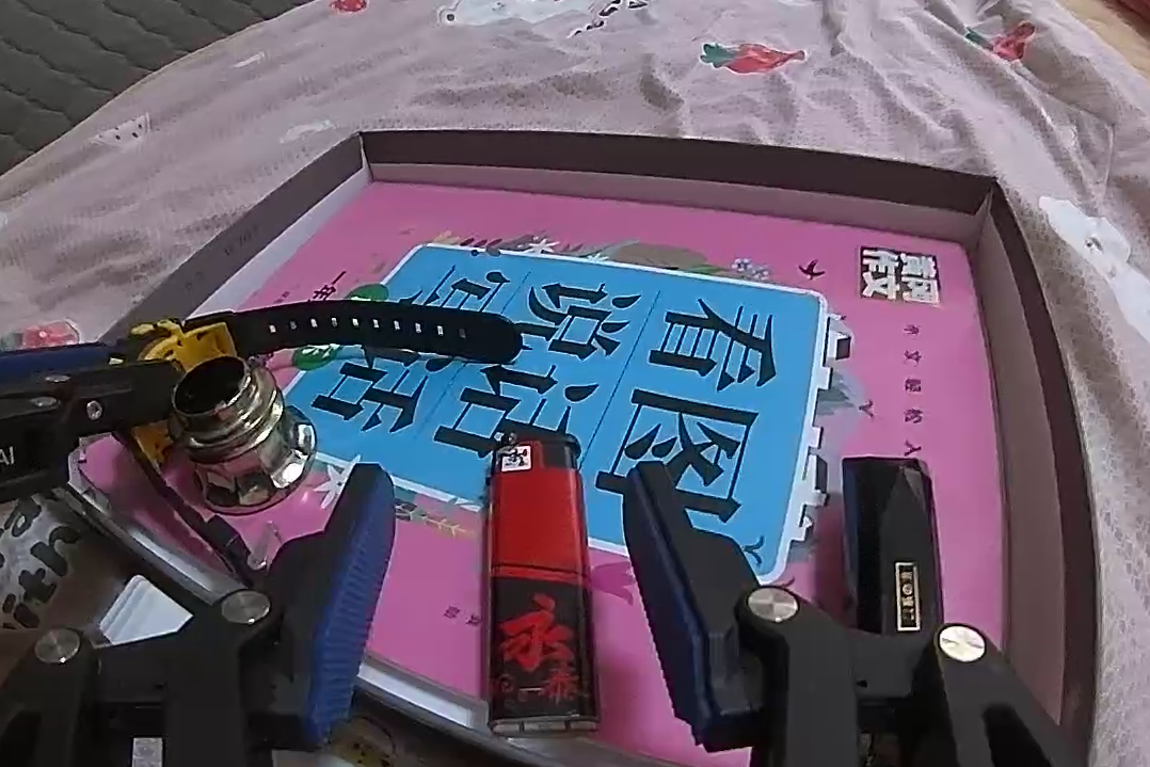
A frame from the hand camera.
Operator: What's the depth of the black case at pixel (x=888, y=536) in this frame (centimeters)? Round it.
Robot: It's 12 cm away.
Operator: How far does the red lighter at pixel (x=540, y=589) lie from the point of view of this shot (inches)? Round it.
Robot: It's about 5 in away.
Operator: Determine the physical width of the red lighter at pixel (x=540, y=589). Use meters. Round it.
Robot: Approximately 0.02 m.
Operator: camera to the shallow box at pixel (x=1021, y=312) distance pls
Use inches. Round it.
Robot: It's 6 in away.
